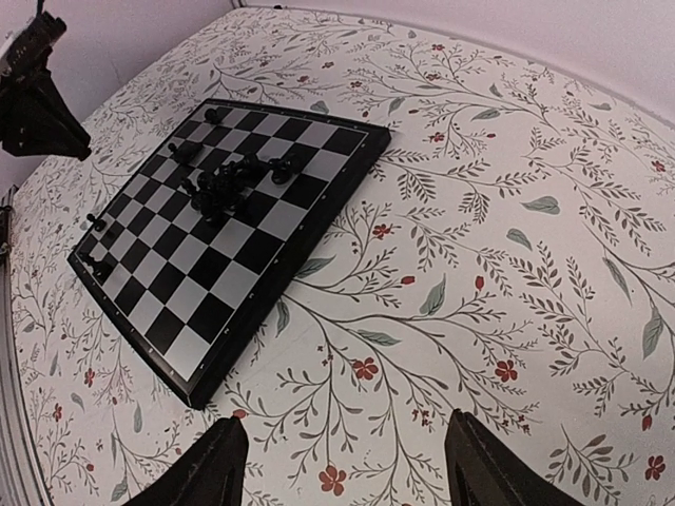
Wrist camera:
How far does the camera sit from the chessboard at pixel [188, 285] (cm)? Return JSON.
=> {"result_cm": 27.5}
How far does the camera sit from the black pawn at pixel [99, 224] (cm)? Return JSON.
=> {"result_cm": 35.7}
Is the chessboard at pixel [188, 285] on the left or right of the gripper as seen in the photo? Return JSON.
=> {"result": "left"}
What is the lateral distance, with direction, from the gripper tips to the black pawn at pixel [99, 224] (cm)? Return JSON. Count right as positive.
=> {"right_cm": -28.0}
